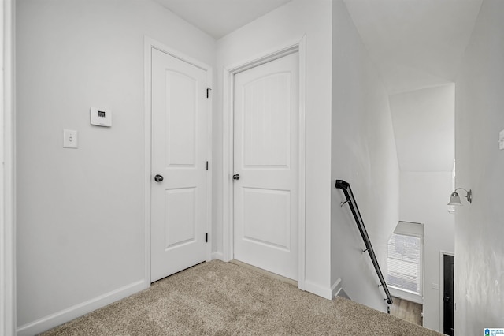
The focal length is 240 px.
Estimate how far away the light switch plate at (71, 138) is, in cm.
160.5
